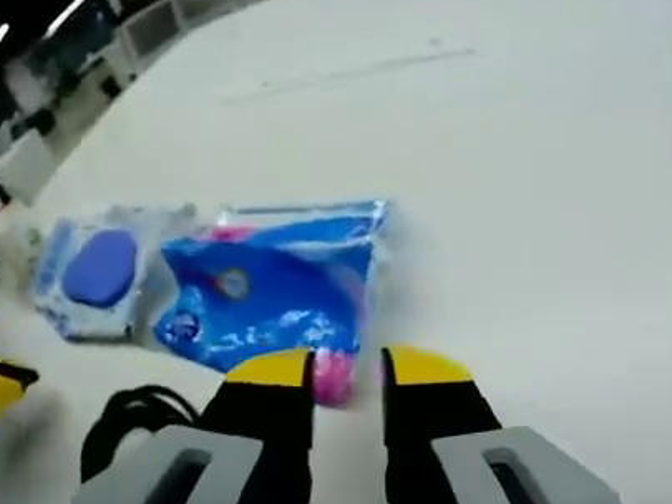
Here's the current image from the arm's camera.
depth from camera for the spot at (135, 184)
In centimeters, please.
~33.9cm
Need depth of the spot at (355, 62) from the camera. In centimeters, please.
~33.1cm
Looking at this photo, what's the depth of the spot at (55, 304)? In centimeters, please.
~24.7cm
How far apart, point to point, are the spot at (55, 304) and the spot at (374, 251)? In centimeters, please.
~29.4cm
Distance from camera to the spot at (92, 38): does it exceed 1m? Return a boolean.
true
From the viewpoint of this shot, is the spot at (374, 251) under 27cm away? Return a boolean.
true
